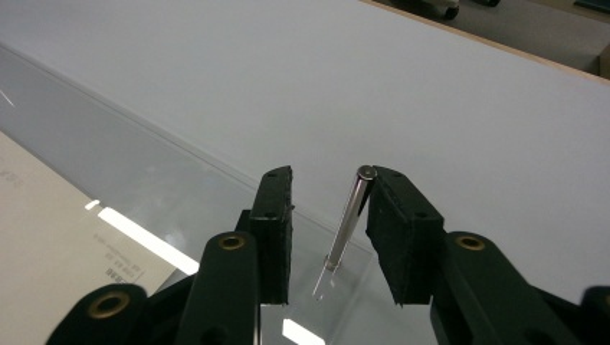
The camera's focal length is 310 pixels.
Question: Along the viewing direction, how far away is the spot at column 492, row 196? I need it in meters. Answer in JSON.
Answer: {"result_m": 0.174}

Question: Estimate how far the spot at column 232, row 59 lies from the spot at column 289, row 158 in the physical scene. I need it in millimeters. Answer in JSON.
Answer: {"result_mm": 102}

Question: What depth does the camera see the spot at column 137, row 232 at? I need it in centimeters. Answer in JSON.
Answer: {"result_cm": 14.5}

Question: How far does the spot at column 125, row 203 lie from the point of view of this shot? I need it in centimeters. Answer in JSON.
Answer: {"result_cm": 15.3}

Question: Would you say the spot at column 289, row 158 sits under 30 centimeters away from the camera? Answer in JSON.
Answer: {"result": true}

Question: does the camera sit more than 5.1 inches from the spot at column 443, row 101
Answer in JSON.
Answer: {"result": true}

